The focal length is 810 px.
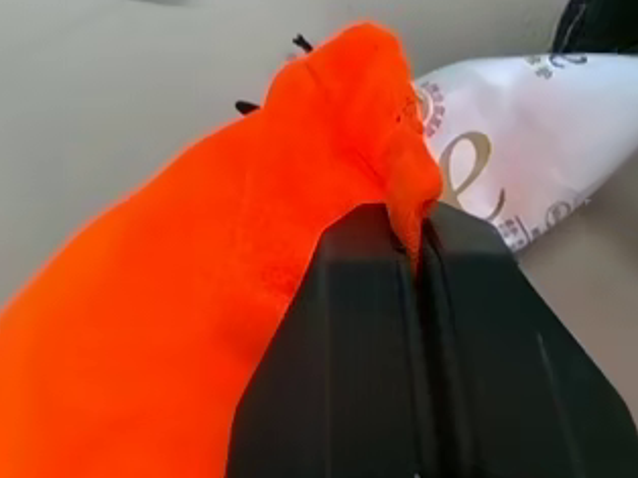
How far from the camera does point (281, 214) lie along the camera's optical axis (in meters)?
0.131

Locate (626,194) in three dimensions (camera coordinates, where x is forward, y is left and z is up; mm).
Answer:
(180, -69, 10)

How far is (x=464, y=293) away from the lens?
0.236 feet

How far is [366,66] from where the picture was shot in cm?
12.8

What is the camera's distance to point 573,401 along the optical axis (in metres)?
0.065

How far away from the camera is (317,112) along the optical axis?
12.9cm

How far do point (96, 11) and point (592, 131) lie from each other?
0.686 ft

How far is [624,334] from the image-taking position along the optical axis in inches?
6.22

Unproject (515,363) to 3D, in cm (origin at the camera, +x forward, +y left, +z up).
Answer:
(6.7, -1.6, -1.0)

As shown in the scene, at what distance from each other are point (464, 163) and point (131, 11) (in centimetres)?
18.9

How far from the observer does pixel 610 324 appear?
160 mm

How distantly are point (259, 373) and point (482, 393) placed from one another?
0.018 m

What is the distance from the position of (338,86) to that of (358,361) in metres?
0.071

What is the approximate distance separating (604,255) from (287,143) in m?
0.080

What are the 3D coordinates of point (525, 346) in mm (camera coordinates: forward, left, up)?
(68, -17, -9)

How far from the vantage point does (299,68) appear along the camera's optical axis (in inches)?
5.19

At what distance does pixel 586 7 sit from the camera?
0.187 m
